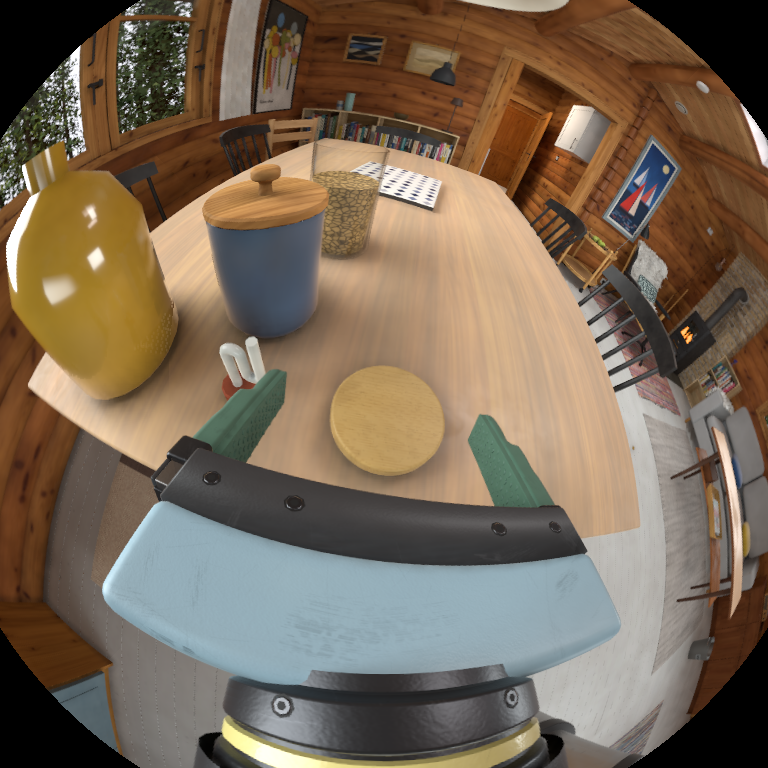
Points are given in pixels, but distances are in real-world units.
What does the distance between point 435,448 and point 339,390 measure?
9.4 centimetres

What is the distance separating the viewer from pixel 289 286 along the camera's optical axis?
0.225 metres

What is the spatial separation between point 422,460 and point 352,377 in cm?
9.3

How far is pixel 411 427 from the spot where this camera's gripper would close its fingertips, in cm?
8.1

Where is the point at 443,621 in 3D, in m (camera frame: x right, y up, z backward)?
(0.010, -0.042, -0.035)

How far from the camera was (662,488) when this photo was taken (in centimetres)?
122.7

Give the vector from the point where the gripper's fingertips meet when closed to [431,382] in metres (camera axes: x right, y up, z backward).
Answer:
(0.051, 0.016, -0.135)

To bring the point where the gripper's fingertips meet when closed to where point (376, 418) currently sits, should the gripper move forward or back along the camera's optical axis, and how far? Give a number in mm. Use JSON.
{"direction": "forward", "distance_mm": 72}

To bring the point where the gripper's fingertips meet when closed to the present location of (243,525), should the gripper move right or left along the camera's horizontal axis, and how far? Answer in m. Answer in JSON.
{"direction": "left", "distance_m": 0.027}

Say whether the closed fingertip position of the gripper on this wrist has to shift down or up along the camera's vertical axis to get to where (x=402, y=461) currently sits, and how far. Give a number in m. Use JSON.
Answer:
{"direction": "down", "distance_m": 0.047}

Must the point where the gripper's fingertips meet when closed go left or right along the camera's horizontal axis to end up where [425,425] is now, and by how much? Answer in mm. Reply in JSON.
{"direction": "right", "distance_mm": 36}

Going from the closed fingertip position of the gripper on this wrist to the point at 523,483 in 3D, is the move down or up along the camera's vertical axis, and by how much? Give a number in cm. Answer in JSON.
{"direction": "down", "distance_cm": 2.8}

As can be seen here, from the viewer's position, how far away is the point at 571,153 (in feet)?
6.213

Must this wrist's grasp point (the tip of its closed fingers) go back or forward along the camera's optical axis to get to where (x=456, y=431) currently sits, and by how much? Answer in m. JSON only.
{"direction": "forward", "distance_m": 0.110}

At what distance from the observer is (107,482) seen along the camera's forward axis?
654 millimetres

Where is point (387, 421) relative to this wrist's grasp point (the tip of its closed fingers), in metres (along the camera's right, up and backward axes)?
(0.004, -0.017, -0.072)

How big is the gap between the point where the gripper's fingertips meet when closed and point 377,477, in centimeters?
9.6

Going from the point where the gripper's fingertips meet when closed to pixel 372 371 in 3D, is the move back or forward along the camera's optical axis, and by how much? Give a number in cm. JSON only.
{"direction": "forward", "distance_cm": 9.5}

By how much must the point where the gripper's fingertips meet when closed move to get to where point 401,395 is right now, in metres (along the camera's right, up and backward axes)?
(0.016, 0.004, -0.089)

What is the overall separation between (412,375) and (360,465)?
0.097 m
